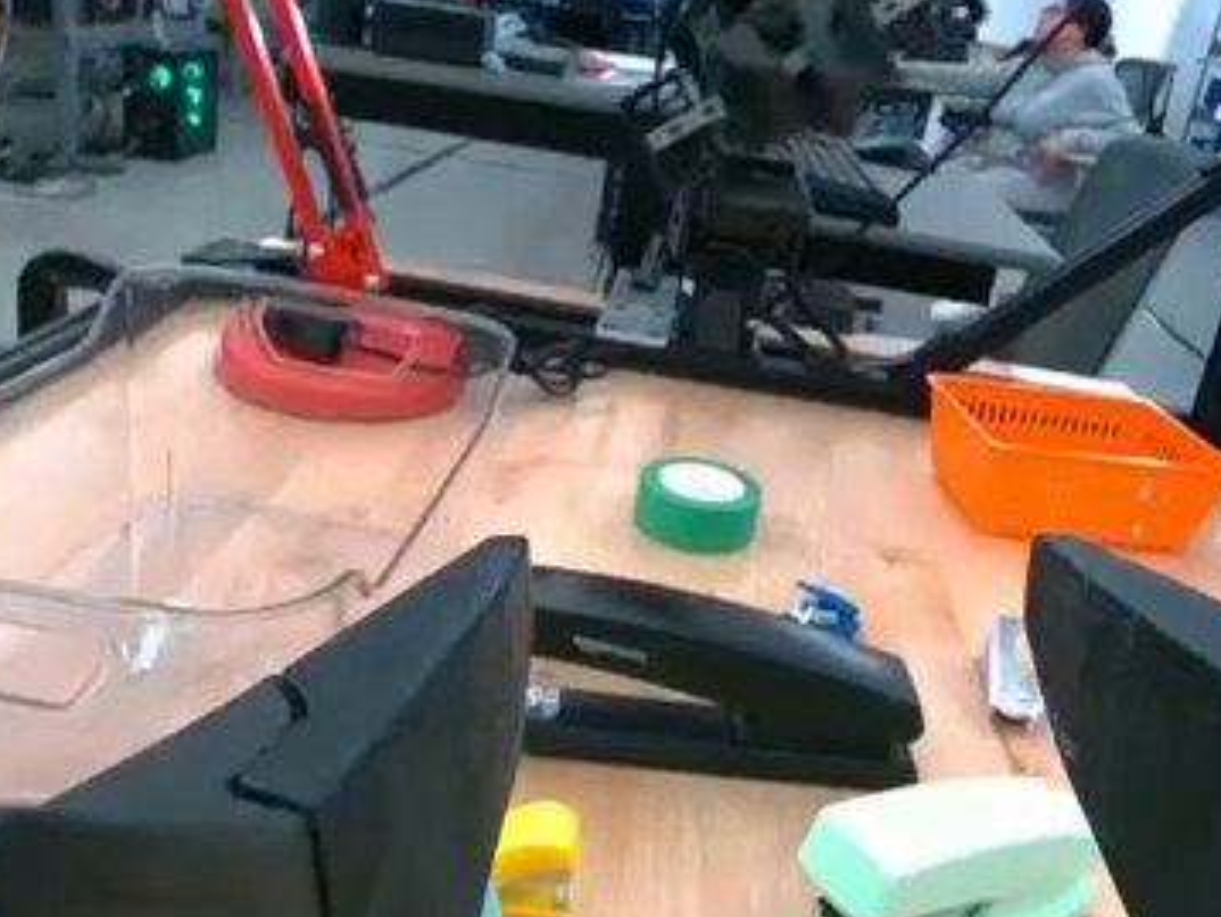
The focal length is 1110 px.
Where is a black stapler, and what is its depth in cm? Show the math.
Location: (806, 720)
Edges: (714, 771), (733, 605)
Apparent span = sqrt((733 - 714)**2 + (771 - 605)**2) = 167 px
Actual span ~ 5.7 cm
Depth = focal length * actual span / apparent span = 1110 * 5.7 / 167 = 37.9 cm
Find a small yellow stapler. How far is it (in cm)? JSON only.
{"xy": [540, 840], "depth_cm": 30.6}
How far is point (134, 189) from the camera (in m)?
4.340
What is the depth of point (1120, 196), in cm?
145.5
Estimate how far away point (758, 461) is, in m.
0.655
